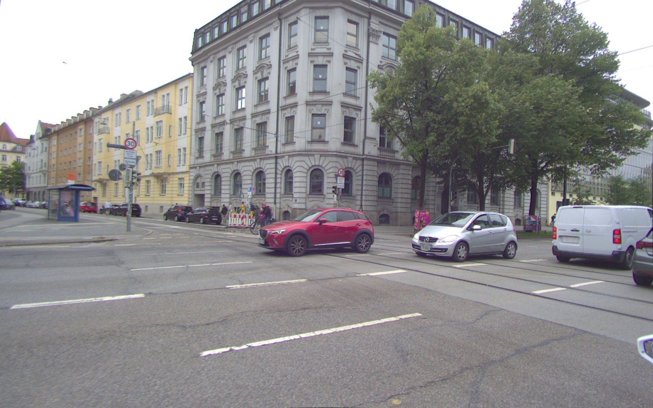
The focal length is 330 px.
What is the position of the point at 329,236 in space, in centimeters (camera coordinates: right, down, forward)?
(2, 98, 1121)

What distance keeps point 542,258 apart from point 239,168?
1150 inches

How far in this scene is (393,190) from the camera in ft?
107

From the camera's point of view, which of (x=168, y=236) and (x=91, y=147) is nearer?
(x=168, y=236)

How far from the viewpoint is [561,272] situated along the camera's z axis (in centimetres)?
817

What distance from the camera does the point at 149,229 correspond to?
57.5 ft

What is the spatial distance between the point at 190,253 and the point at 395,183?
25.3 metres

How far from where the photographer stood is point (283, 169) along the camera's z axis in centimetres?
3081

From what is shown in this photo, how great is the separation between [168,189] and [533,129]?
4181cm

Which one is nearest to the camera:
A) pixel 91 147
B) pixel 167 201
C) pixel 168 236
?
pixel 168 236

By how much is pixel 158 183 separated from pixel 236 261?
4403cm

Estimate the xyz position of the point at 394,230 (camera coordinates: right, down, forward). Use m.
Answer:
(4.61, 1.59, 23.70)

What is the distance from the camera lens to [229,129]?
118 ft

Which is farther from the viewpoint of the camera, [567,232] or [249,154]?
[249,154]

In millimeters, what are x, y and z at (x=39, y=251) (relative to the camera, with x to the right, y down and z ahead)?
(-8275, 1224, 9580)

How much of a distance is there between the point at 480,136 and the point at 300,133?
15562 millimetres

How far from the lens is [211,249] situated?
35.6 feet

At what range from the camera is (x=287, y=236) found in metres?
10.7

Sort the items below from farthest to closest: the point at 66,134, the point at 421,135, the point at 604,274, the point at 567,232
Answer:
the point at 66,134 → the point at 421,135 → the point at 567,232 → the point at 604,274

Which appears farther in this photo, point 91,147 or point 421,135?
point 91,147

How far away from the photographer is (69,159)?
71502mm

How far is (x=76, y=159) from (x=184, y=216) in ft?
180

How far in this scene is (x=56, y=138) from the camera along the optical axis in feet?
256
